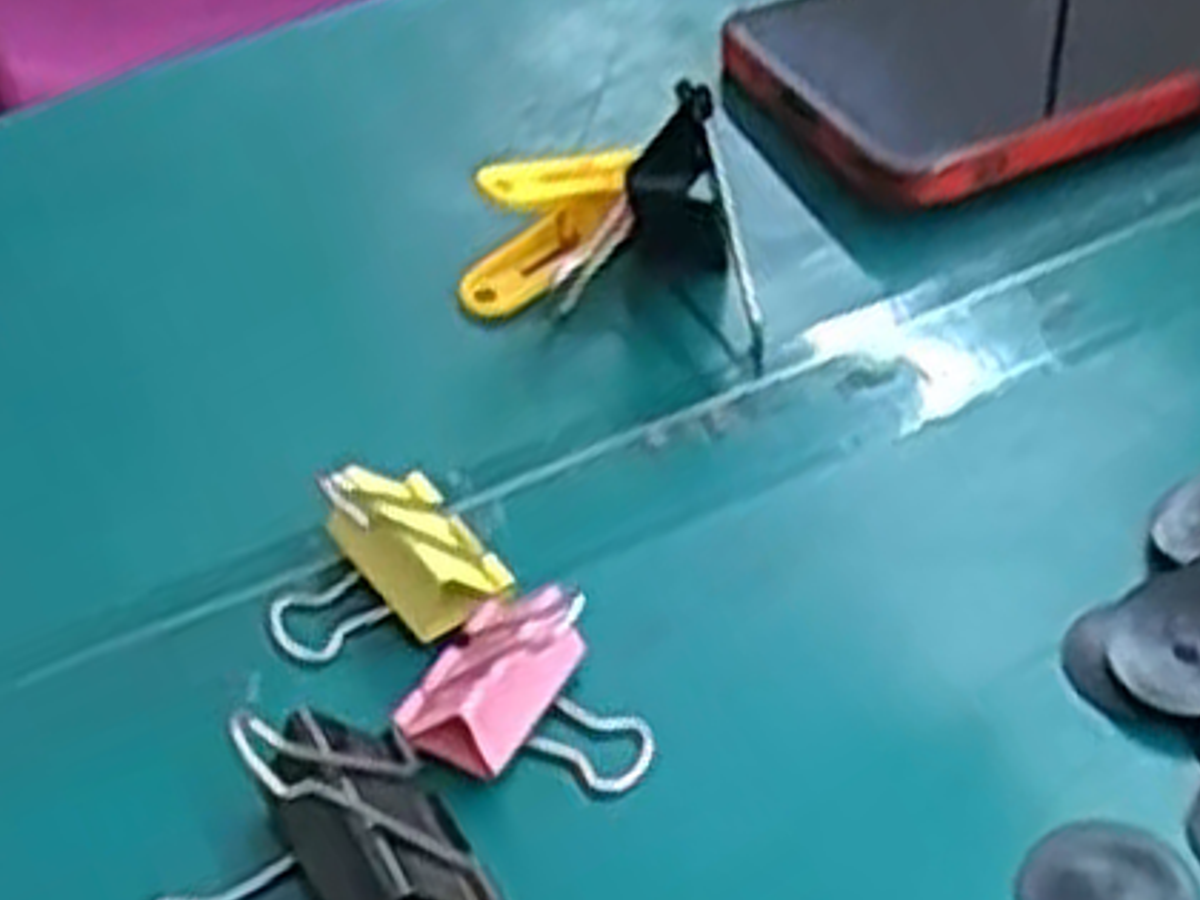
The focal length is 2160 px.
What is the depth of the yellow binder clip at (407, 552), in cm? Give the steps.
Edge pixels: (279, 596), (516, 595)
Actual size ≈ 4.1 cm
Size in the image = √((516 - 279)² + (596 - 595)²) = 237 px
Distance = focal length · actual size / size in the image = 2160 · 4.1 / 237 = 37.4 cm
